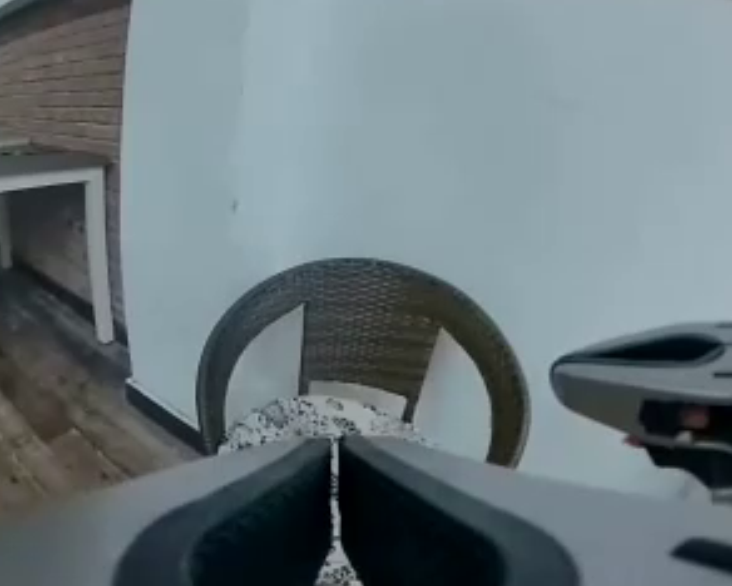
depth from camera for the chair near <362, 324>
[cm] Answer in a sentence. In this image, the depth of the chair near <362, 324> is roughly 77.9cm.
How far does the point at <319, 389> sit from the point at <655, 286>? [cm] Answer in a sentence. Taking depth into account, the point at <655, 286> and the point at <319, 389> are 70.5cm apart.
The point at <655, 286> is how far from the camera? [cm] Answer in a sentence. The point at <655, 286> sits 65.2cm from the camera.
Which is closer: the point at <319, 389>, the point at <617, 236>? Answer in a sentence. Of the point at <319, 389> and the point at <617, 236>, the camera is closer to the point at <617, 236>.
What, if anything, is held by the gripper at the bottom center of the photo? Nothing visible
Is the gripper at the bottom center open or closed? Closed or nearly closed
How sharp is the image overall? Soft and slightly blurry
